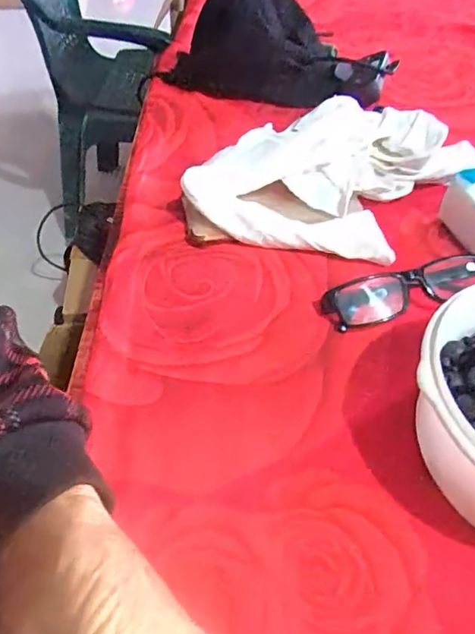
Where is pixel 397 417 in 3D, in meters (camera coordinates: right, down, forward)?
(0.106, 0.066, 0.345)

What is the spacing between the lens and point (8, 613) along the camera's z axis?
0.631 ft

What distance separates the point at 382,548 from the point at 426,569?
2.4cm

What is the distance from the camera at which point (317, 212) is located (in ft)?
1.54

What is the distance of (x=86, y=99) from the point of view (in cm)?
103.7

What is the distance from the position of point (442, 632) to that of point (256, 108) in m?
0.57

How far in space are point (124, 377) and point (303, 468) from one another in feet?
0.43

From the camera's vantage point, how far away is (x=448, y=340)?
0.34m

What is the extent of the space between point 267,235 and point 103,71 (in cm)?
86.9

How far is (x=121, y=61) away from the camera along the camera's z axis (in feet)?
3.67

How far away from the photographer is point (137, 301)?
40.0cm

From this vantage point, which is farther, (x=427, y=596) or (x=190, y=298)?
(x=190, y=298)

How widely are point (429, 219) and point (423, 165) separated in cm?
5.1

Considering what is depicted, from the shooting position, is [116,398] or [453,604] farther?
[116,398]

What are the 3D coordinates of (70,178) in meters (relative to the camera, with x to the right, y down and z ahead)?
(-0.342, -0.285, 1.062)

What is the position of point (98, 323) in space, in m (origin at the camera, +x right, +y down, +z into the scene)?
(-0.103, 0.004, 0.385)

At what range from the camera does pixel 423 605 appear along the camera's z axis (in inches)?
10.62

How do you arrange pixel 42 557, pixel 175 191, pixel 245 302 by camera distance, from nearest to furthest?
pixel 42 557
pixel 245 302
pixel 175 191

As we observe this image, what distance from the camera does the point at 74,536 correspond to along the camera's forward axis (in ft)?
0.66

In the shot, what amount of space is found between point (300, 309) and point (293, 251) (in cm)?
6.5

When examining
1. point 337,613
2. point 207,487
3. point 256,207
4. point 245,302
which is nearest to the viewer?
point 337,613

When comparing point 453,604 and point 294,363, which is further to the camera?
point 294,363

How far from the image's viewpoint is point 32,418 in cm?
24.7
